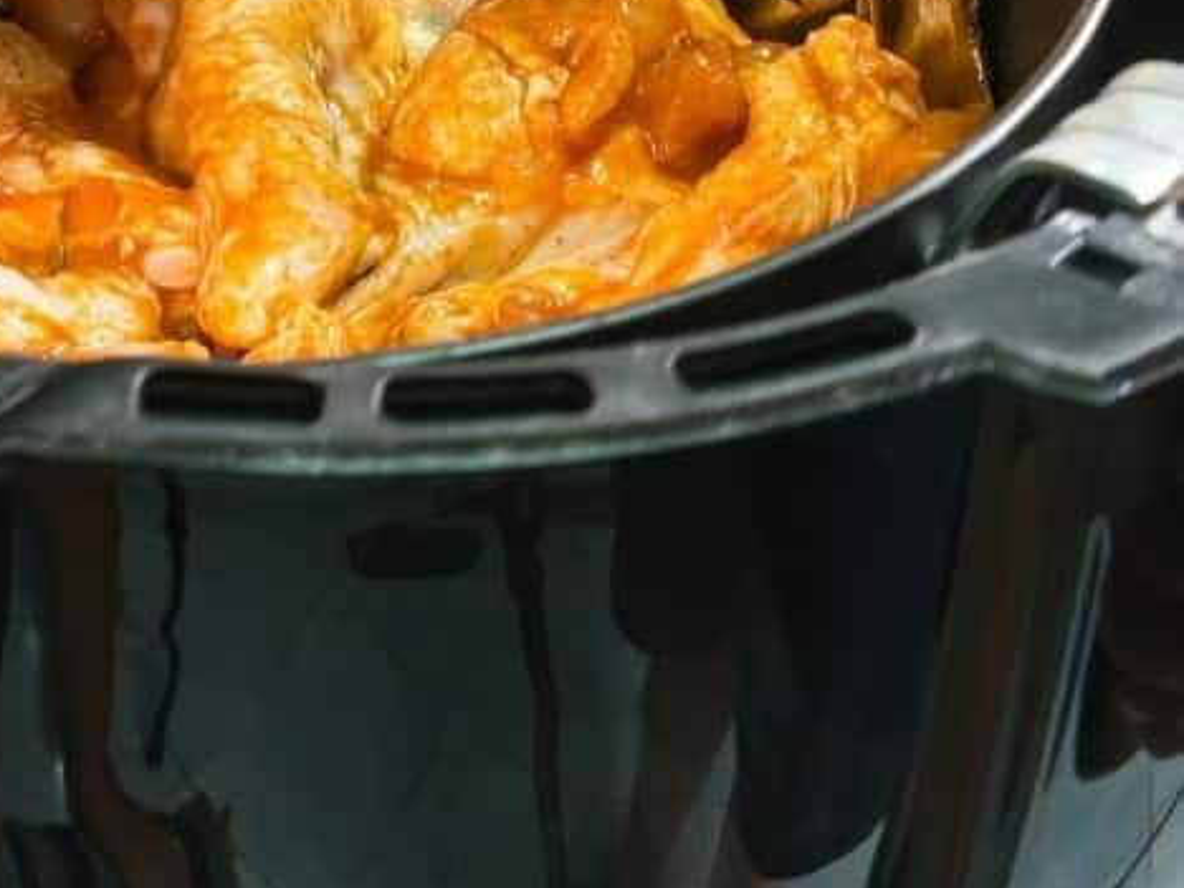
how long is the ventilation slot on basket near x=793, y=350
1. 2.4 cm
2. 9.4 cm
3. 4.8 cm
1.
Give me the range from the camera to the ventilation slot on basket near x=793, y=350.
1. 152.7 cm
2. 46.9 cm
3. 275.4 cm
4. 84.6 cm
2.
